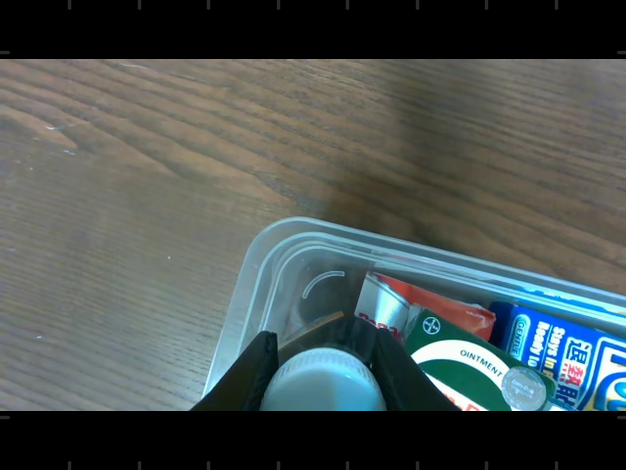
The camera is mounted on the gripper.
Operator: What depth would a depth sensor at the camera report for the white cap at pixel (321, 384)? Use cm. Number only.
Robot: 7.2
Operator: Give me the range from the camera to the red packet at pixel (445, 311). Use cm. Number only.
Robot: 17.0
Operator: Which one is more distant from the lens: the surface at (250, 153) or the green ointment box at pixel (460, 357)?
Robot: surface at (250, 153)
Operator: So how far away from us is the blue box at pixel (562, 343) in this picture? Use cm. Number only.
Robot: 16.8
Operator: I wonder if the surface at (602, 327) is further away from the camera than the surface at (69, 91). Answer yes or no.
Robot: no
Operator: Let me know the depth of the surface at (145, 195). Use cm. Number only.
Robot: 21.9
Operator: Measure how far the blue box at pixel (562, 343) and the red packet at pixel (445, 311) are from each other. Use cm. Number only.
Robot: 6.4
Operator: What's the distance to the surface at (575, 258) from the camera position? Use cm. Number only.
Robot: 20.6
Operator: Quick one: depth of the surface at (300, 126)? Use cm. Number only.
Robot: 22.1
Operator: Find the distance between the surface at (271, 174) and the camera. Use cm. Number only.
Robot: 21.8
